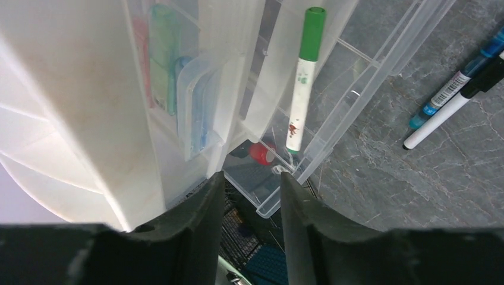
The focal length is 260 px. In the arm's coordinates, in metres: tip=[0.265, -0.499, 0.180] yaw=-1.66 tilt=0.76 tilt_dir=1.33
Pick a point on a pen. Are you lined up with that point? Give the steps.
Pen: pixel (482, 83)
Where the gripper would land, going straight down: (375, 72)
Offset right in the picture ≈ 0.074 m
Offset up in the picture ≈ 0.024 m, ignoring height (the point only appears below the landing spot because of the viewpoint)
Picture right, in the arm's axes = (cos(yaw), sin(yaw)) = (cos(-1.66), sin(-1.66)) = (-0.089, -0.996)
Picture up, in the arm's axes = (-sin(yaw), cos(yaw)) = (0.996, -0.089)
Move = offset right × picture right + offset up × picture up = 0.074 × (-0.089, -0.996) + 0.024 × (0.996, -0.089) = (0.017, -0.076) m
New position = tip + move = (0.265, -0.499) + (0.017, -0.076) = (0.282, -0.575) m
Distance to move = √(0.017² + (-0.076)²) = 0.078 m
Lined up (within 0.02 m)? 0.078 ≥ 0.02, so no
